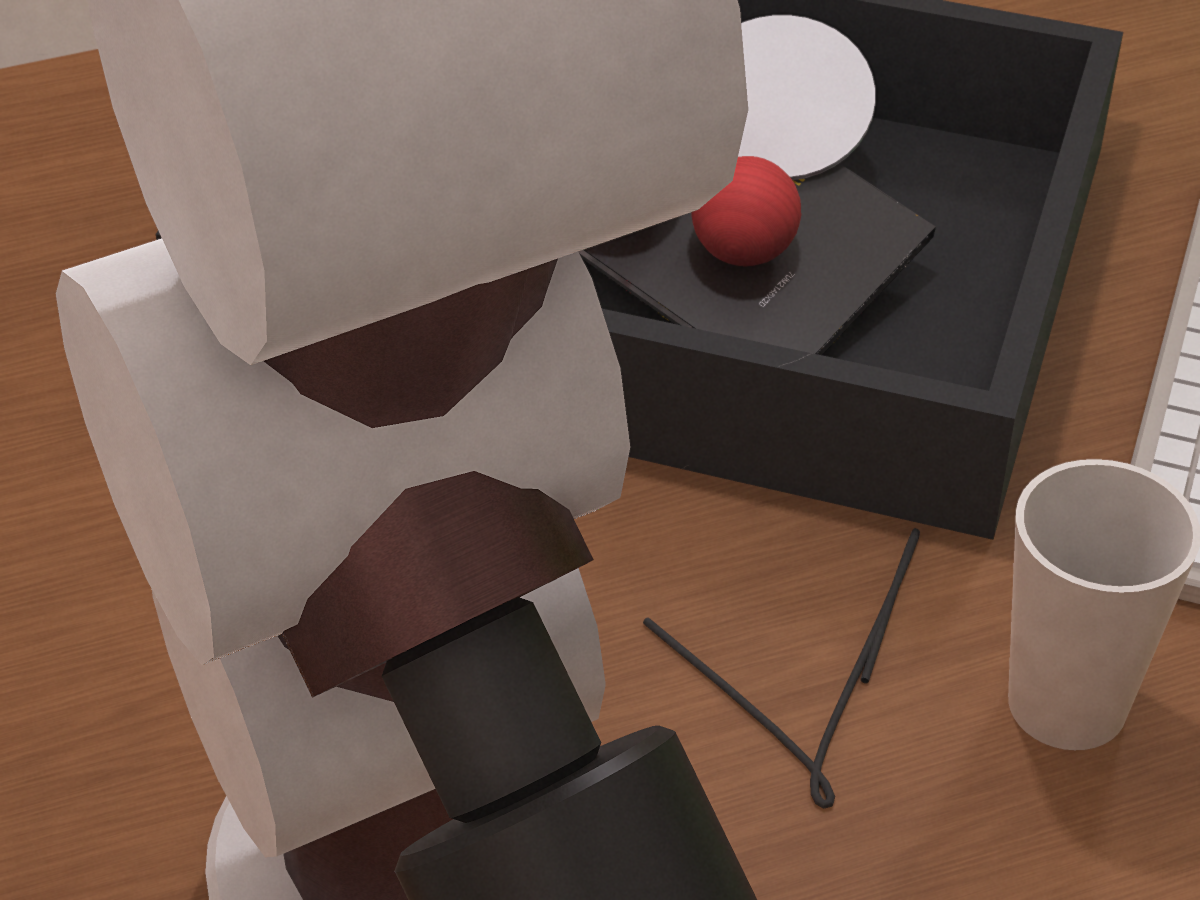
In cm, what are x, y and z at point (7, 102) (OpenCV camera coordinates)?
(-32.5, -19.1, 124.5)

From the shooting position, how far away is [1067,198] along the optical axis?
3.489 ft

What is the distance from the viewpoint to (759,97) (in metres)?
1.14

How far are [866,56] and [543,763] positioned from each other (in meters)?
0.70

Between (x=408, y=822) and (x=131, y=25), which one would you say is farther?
(x=408, y=822)

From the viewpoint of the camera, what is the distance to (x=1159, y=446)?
102.8 centimetres

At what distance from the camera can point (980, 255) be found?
114.6cm

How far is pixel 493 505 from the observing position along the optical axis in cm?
58.0

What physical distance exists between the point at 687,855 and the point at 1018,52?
0.69 metres

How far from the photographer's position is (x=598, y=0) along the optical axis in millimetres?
491

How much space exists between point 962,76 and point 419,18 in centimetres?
75.9

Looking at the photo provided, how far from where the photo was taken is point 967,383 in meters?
1.08

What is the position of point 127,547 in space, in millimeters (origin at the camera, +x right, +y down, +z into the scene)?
(-210, 43, 1008)

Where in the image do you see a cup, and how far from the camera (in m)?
(1083, 624), 0.862 m

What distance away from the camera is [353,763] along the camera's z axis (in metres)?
0.72

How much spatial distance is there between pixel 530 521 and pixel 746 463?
1.469 feet

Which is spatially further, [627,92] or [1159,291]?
[1159,291]

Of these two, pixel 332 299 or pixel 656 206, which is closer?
pixel 332 299
